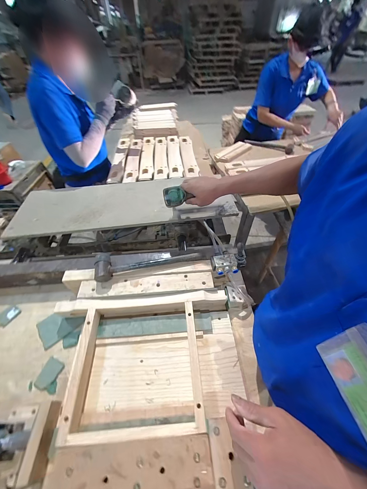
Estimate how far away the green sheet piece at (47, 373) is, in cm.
51.0
